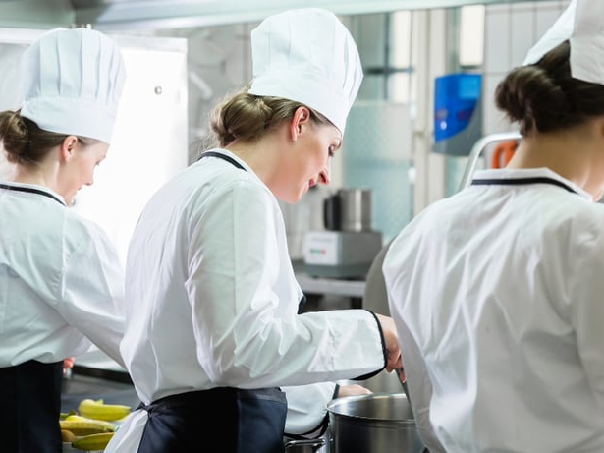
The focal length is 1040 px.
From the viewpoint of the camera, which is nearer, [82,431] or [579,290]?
[579,290]

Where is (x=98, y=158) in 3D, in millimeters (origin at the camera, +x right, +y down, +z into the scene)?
(-457, -152, 2335)

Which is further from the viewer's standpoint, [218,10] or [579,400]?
[218,10]

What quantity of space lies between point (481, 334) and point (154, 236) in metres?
0.56

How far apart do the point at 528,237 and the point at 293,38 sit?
64cm

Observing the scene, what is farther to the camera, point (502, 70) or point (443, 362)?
point (502, 70)

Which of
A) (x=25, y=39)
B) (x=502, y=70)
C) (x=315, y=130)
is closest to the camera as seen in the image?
(x=315, y=130)

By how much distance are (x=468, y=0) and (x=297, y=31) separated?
0.52 meters

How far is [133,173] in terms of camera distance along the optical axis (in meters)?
3.07

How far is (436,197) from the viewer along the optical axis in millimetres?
5411

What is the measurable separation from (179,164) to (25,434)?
1.19 metres

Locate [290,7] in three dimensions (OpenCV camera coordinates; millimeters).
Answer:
(-27, -494, 2338)

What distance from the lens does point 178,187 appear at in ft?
5.34

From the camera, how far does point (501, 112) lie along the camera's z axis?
1.44m

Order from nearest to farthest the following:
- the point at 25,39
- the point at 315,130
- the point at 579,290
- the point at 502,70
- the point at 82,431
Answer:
1. the point at 579,290
2. the point at 315,130
3. the point at 82,431
4. the point at 25,39
5. the point at 502,70

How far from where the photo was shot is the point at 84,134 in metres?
2.26

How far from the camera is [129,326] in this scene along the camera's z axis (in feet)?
5.58

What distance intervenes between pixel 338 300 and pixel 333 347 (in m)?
3.45

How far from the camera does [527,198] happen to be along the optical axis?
1332mm

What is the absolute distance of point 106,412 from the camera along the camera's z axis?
2337mm

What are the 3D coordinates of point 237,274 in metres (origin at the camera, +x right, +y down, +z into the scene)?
(-0.09, 0.07, 1.48)

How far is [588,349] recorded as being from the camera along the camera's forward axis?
1.24 meters

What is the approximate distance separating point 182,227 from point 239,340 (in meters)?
0.21
